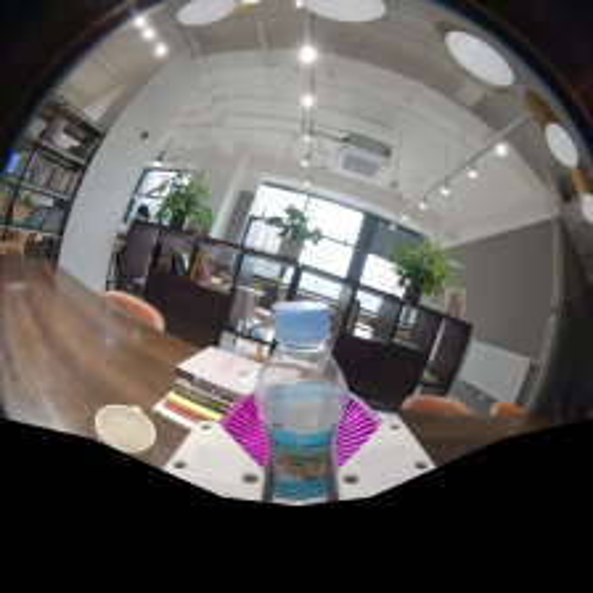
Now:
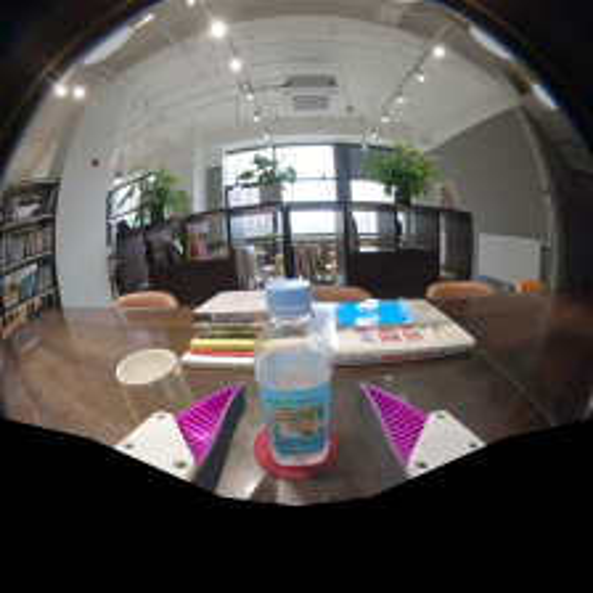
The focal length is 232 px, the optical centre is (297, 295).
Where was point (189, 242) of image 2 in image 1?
[197, 262]
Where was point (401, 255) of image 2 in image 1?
[391, 349]
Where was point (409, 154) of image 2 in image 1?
[433, 253]
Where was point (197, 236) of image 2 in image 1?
[206, 260]
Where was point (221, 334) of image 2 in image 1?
[198, 400]
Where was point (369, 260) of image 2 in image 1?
[359, 346]
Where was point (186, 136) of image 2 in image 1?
[235, 150]
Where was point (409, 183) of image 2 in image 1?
[423, 281]
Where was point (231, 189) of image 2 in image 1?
[255, 220]
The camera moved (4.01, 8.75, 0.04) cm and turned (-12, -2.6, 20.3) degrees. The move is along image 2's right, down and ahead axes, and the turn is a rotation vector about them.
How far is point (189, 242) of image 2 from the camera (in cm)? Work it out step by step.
Same point in image 1: (197, 262)
Lens distortion: too large to triangulate
Estimated depth ~ 155.1 cm
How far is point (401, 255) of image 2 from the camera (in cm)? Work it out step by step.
Same point in image 1: (391, 349)
Lens distortion: too large to triangulate
Estimated depth ~ 147.6 cm
